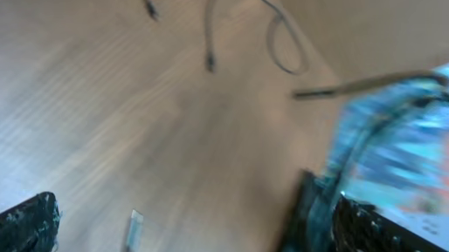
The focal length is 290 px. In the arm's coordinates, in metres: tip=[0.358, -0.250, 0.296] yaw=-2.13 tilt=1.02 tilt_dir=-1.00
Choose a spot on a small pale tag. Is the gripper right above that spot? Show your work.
Small pale tag: at (132, 230)
Spot straight below the gripper: (45, 226)
Offset right in the picture ≈ 0.107 m
Offset up in the picture ≈ -0.001 m
Picture right, in the arm's axes = (cos(yaw), sin(yaw)) = (cos(-2.13), sin(-2.13)) = (-0.531, -0.848)
Picture up, in the arm's axes = (-sin(yaw), cos(yaw)) = (0.848, -0.531)
Move = offset right × picture right + offset up × picture up = 0.107 × (-0.531, -0.848) + (-0.001) × (0.848, -0.531) = (-0.058, -0.090) m
New position = tip + move = (0.358, -0.250) + (-0.058, -0.090) = (0.300, -0.340) m
Length of the move = √((-0.058)² + (-0.090)²) = 0.107 m
Lined up (within 0.02 m)? 0.107 ≥ 0.02, so no
